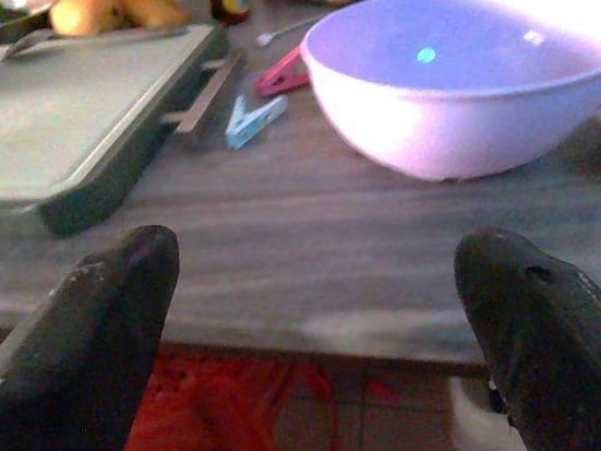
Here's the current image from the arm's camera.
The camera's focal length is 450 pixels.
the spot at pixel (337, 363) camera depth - 7 in
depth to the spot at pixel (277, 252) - 8 in
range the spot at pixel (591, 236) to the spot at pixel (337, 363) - 4 in
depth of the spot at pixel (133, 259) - 3 in
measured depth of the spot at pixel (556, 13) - 9 in
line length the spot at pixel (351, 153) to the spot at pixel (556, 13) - 5 in
